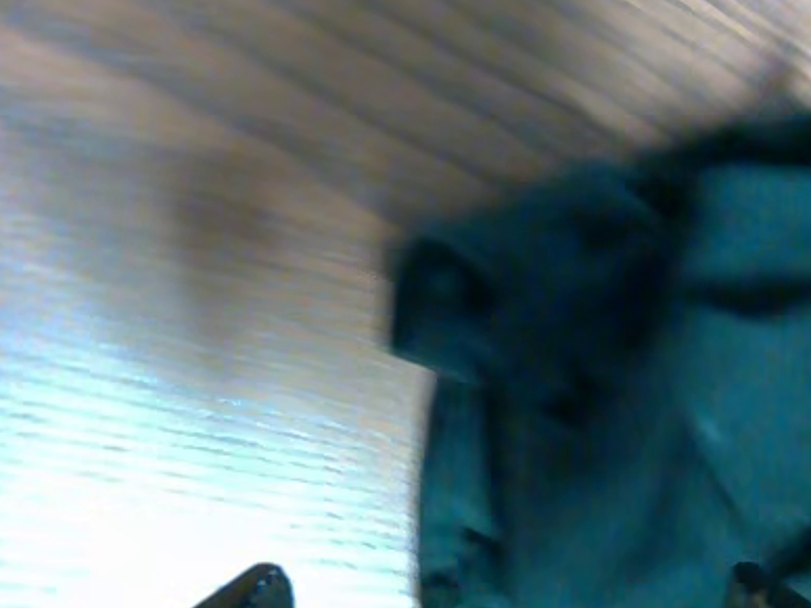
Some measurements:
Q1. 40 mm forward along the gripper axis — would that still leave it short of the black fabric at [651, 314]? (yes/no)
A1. Yes.

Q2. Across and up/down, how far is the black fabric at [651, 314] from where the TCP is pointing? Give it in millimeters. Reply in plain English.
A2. Along its own axes, the gripper should go toward the black fabric at [651, 314] by 38 mm to the right and 9 mm up.

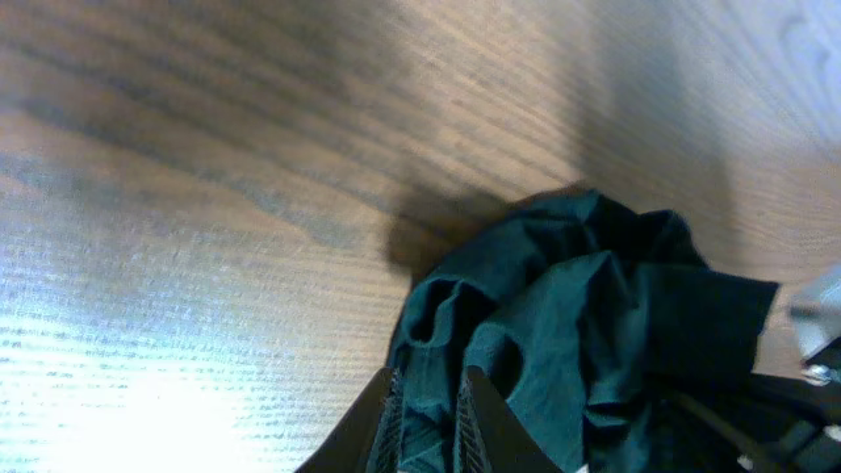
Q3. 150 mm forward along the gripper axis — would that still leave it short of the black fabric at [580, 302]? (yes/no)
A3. No.

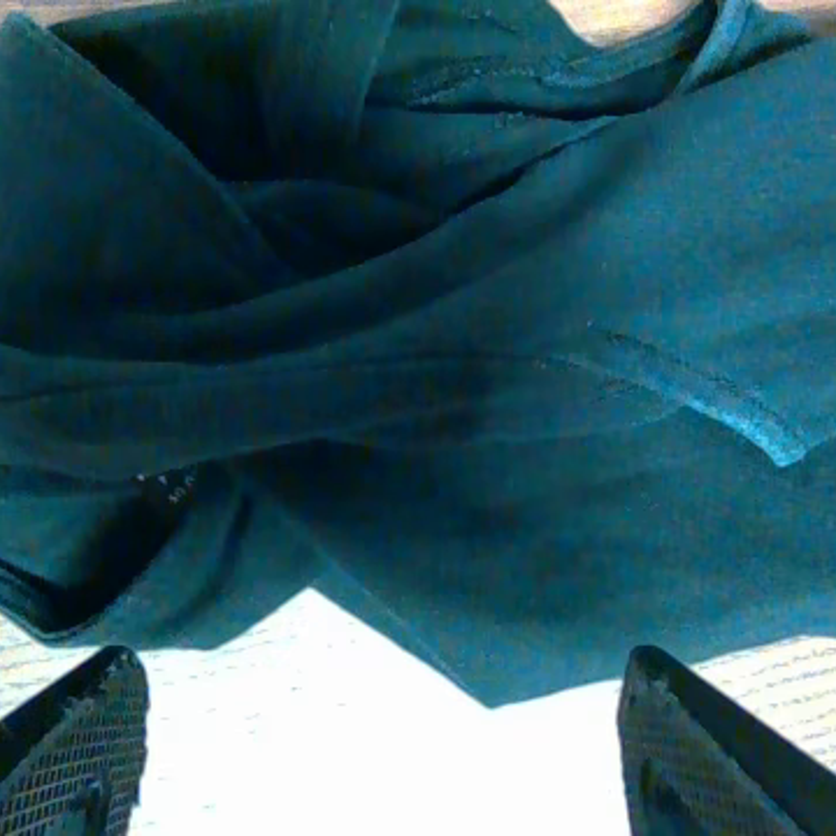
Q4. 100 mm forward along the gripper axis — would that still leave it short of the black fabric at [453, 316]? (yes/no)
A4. No.

